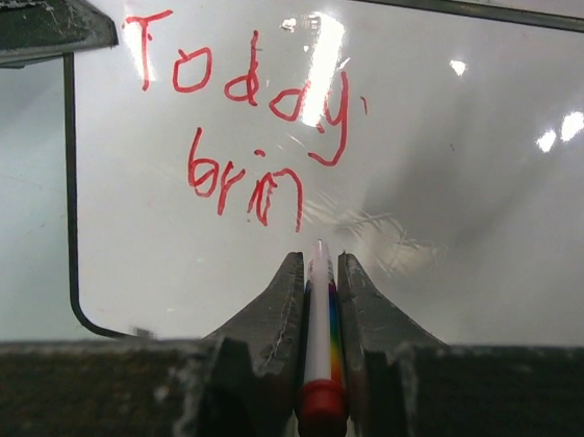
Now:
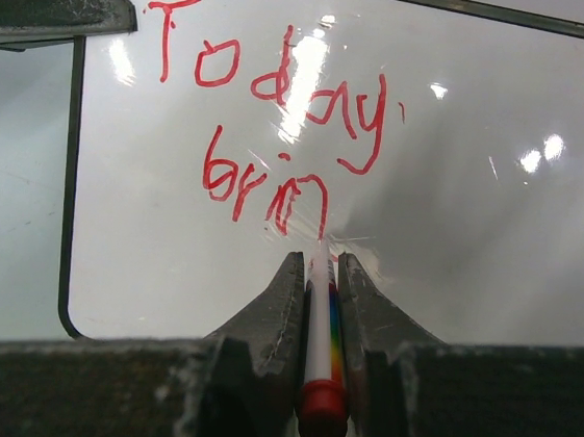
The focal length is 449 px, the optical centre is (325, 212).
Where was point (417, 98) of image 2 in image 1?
[378, 91]
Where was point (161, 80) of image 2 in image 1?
[143, 89]
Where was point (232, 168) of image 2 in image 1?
[214, 166]
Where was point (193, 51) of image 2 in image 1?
[169, 60]
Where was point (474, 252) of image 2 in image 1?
[440, 233]
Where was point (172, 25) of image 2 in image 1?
[149, 37]
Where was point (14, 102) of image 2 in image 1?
[24, 112]
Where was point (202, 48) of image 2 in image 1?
[177, 57]
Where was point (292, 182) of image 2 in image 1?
[268, 176]
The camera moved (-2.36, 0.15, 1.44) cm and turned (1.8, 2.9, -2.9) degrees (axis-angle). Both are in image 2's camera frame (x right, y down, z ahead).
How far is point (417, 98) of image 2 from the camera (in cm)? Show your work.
Match in image 1: (378, 91)
Lens distortion: small
Corrected for the turn = (378, 91) rotated by (-1.8, -2.9, 2.9) degrees = (360, 109)
Shift in x = 360 - 417 = -57 px
Pixels from centre = 360 - 325 = 35 px
Depth = (focal length * move right - pixels from centre * move ahead) / shift = (449 * (-2.36) - 35 * 1.44) / (-57) = (-1059.64 - 50.4) / (-57) = -1110.04 / (-57) = 19.5 cm
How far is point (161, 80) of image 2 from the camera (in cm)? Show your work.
Match in image 1: (143, 89)
Lens distortion: small
Corrected for the turn = (143, 89) rotated by (-1.8, -2.9, 2.9) degrees = (124, 92)
Shift in x = 124 - 161 = -37 px
Pixels from centre = 124 - 325 = -201 px
Depth = (focal length * move right - pixels from centre * move ahead) / shift = (449 * (-2.36) - (-201) * 1.44) / (-37) = (-1059.64 - (-289.44)) / (-37) = -770.2 / (-37) = 20.8 cm
